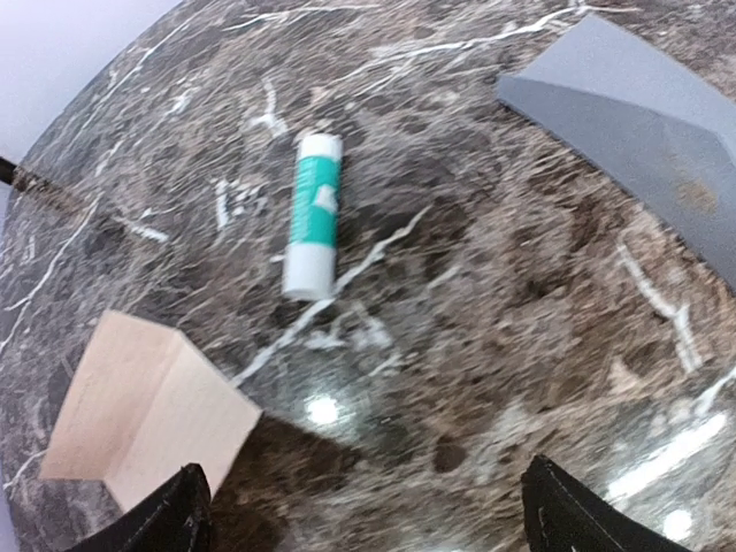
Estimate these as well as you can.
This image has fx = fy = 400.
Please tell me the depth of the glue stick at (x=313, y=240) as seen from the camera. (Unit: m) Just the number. 0.188
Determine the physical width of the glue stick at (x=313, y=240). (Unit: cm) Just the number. 2.3
